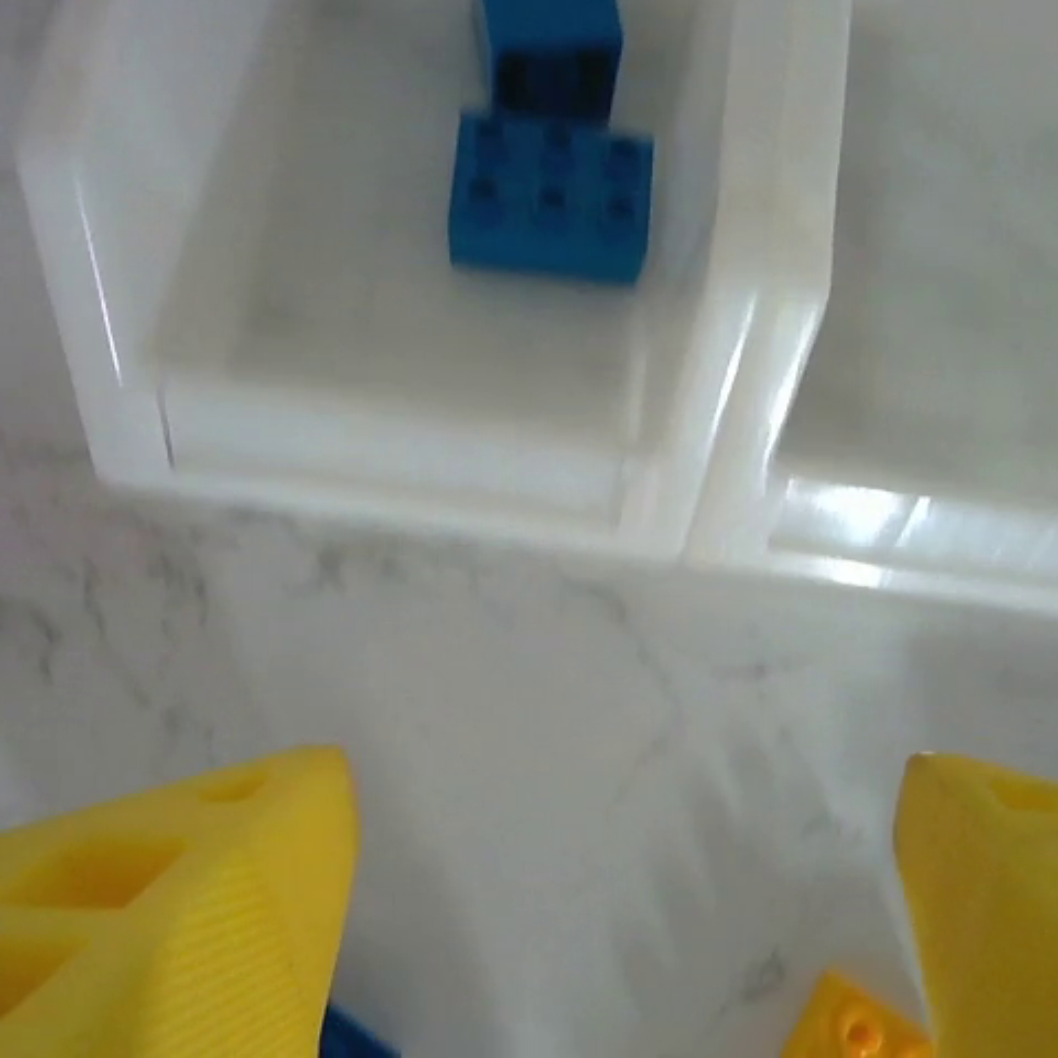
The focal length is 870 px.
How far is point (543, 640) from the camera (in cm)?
20.8
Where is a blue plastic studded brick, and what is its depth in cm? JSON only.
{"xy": [549, 54], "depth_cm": 20.2}
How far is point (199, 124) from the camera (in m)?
0.172
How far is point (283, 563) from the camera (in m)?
0.203
